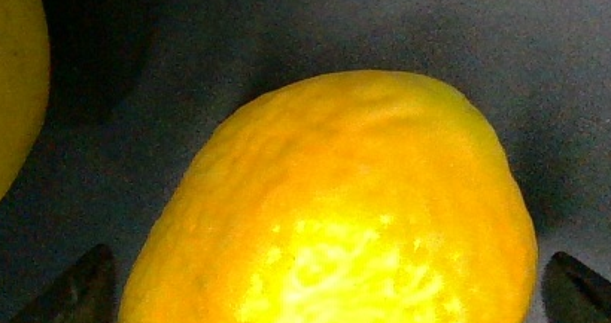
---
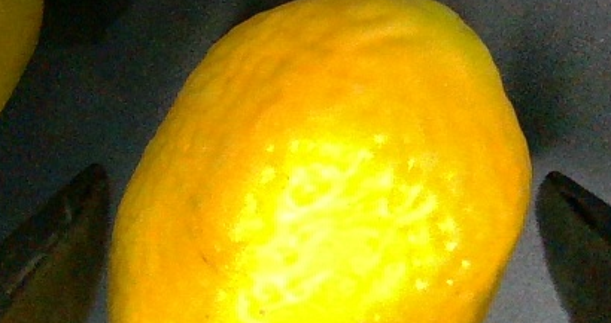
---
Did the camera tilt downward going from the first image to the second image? Yes.
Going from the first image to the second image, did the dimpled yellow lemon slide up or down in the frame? Up.
